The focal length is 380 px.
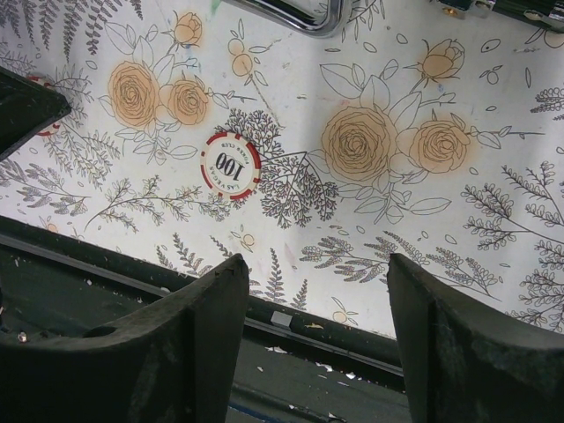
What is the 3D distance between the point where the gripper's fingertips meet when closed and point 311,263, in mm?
80

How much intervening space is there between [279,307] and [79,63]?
205 millimetres

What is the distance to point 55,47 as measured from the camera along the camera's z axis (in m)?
0.266

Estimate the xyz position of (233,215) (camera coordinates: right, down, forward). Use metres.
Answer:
(-0.029, 0.002, 0.242)

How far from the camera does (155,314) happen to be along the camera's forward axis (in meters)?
0.091

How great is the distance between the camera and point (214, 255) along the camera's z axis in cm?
25.6

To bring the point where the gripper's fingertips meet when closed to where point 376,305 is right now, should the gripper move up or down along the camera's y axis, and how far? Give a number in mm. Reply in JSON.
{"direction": "down", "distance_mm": 35}

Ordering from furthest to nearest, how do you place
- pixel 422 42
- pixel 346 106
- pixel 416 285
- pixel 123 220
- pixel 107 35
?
1. pixel 123 220
2. pixel 107 35
3. pixel 346 106
4. pixel 422 42
5. pixel 416 285

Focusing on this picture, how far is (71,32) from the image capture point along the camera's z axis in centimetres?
25.7

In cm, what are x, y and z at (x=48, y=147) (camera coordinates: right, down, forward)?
(-16.9, -4.6, 29.4)

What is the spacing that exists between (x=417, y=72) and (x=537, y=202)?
0.276ft

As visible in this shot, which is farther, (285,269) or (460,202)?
(285,269)

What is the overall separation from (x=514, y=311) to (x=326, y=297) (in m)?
0.103

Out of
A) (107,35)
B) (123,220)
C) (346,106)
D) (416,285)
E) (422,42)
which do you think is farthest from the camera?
(123,220)

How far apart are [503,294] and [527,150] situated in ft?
0.244

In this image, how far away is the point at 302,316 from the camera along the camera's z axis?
0.792 ft

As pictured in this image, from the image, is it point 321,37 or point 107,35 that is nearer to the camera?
point 321,37

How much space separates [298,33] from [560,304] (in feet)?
0.626

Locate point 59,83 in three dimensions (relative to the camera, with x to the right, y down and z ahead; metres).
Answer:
(-0.149, -0.087, 0.273)

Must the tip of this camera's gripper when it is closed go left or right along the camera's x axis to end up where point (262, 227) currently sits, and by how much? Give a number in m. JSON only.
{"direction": "left", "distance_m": 0.026}

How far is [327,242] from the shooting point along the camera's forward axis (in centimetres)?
22.0

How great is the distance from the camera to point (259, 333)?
25.8 cm

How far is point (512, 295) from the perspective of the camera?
0.184 metres

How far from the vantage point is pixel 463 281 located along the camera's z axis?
19.2cm

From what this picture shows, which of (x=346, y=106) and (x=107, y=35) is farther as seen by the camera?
(x=107, y=35)

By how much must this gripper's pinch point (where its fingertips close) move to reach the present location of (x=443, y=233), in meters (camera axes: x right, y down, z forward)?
(0.070, -0.008, 0.042)

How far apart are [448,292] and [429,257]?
10.5cm
